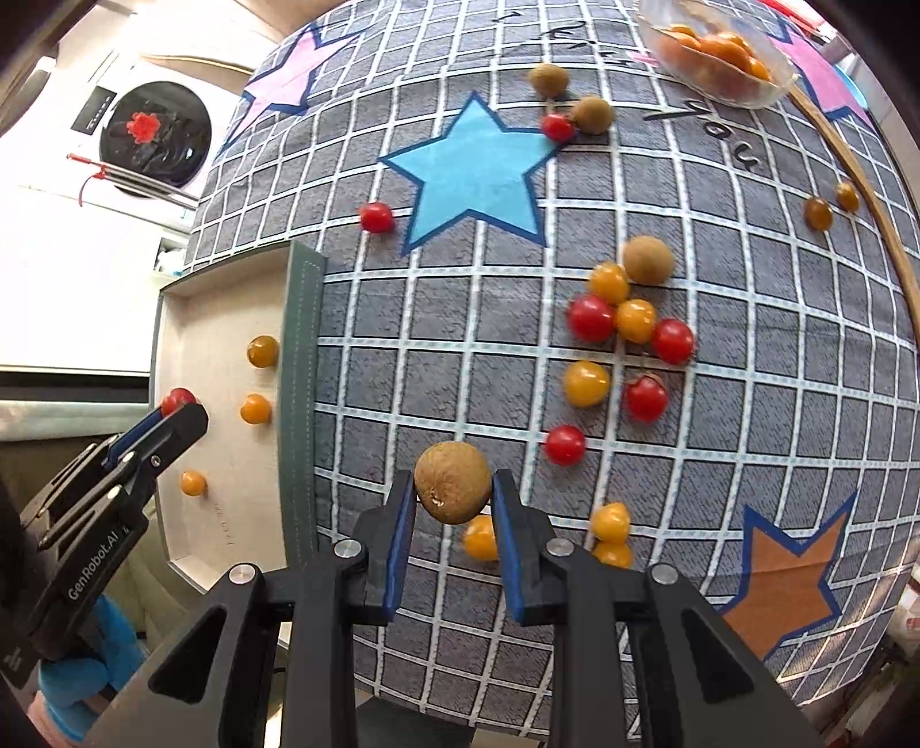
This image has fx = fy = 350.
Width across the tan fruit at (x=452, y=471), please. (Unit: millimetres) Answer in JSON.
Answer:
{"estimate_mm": 24}
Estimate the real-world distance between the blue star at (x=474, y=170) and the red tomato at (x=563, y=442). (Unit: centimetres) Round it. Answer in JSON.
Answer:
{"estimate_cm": 17}
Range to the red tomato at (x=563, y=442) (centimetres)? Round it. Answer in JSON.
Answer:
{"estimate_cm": 16}
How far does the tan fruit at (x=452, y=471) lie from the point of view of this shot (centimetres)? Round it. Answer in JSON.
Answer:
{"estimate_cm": 11}
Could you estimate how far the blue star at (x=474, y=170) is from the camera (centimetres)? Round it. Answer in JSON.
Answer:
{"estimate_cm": 19}
